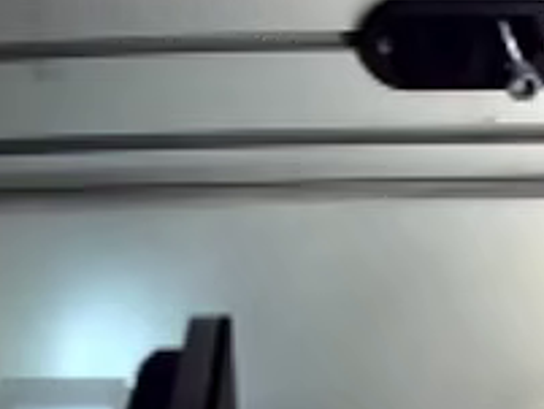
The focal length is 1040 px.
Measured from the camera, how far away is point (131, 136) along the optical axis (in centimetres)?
51.8

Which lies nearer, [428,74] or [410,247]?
[428,74]

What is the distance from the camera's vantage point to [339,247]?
53.1cm

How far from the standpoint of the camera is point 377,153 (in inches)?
20.45

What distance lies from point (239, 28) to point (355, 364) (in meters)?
0.197

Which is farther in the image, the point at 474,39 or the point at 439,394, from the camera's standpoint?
the point at 439,394

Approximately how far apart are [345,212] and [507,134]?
92 mm

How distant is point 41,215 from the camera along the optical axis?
0.518 meters

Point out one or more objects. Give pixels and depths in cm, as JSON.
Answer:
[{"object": "black holder", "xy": [423, 44], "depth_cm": 47.6}]

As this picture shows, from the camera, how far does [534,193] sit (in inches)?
20.54

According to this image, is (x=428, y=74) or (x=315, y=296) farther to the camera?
(x=315, y=296)

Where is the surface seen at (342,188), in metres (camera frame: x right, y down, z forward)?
(0.035, -0.008, 0.522)

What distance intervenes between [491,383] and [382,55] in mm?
207

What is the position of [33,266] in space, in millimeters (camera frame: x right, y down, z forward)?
(-124, 32, 531)

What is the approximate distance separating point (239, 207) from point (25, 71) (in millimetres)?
126

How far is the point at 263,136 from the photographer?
0.517 meters

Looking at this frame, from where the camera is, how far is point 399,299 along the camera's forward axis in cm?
54.7

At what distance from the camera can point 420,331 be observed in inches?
21.96
